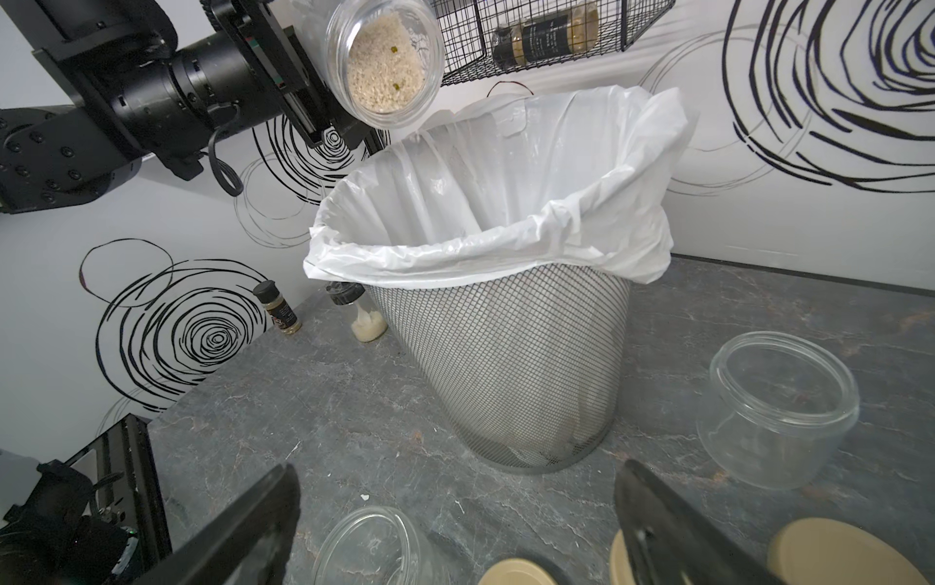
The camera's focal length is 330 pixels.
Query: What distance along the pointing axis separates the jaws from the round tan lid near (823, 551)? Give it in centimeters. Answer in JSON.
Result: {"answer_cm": 7.3}
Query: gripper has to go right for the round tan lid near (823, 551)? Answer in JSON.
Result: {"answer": true}
